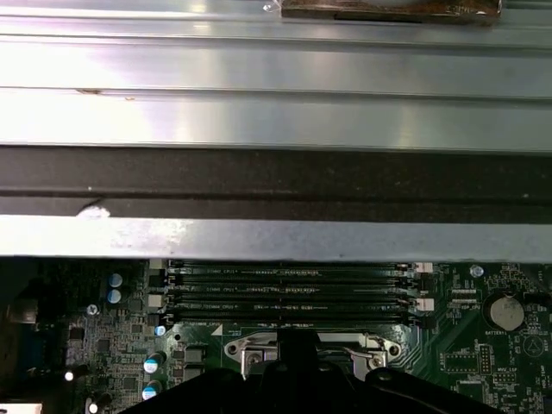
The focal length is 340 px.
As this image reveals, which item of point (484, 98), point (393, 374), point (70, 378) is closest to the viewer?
point (393, 374)

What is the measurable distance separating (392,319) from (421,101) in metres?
0.152

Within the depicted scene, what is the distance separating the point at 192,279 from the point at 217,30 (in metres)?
0.175

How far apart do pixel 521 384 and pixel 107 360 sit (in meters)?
0.242

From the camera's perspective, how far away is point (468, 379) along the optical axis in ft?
0.649

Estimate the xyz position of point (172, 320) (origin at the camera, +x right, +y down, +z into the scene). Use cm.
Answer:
(-5.8, 6.1, 19.0)

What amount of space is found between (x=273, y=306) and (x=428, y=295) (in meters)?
0.086

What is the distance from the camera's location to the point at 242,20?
24.3cm

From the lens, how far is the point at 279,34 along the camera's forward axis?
0.797ft

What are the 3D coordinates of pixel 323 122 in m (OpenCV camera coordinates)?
(0.034, -0.063, 0.240)

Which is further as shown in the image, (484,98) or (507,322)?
(484,98)

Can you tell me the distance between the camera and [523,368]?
0.199m

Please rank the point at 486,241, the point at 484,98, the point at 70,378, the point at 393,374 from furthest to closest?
the point at 484,98
the point at 70,378
the point at 393,374
the point at 486,241

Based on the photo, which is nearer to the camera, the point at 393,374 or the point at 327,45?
the point at 393,374

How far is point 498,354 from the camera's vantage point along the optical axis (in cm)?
20.0

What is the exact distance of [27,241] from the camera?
0.184 ft

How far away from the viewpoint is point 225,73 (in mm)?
240

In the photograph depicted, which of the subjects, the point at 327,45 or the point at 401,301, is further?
the point at 327,45

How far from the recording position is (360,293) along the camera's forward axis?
7.88 inches

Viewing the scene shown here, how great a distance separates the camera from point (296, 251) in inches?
2.24

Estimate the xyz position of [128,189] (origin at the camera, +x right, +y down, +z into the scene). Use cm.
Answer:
(-2.4, -0.4, 5.6)

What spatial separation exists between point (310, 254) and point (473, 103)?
0.797 ft

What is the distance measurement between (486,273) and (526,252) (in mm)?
173
